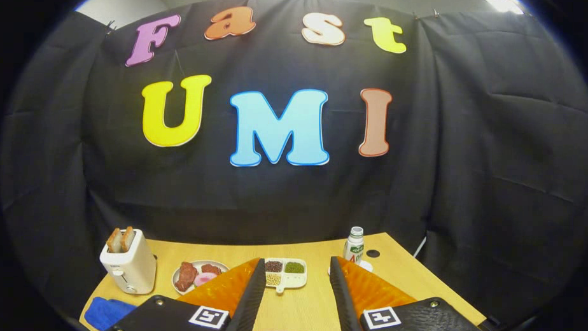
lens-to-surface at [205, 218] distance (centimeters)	54.9
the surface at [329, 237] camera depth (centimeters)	60.2
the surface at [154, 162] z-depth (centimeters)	50.8
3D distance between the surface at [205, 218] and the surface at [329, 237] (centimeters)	38.7
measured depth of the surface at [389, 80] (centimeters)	55.0
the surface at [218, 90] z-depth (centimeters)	50.3
